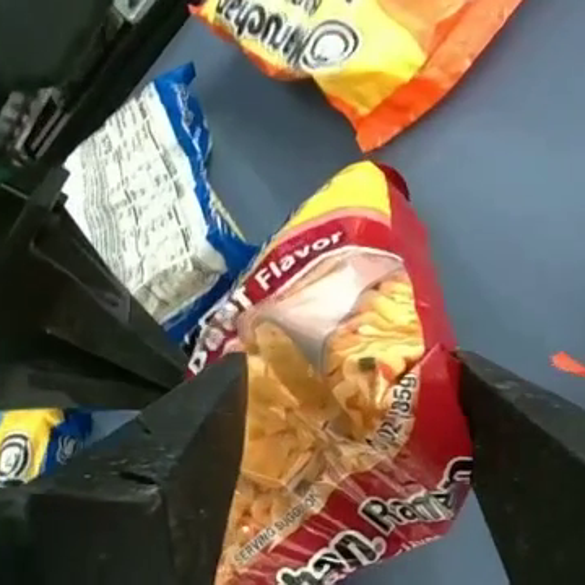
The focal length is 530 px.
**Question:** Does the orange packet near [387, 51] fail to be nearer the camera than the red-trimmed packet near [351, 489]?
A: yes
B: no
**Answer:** A

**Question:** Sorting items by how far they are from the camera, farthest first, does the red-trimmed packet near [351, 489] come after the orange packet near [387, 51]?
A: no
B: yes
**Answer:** B

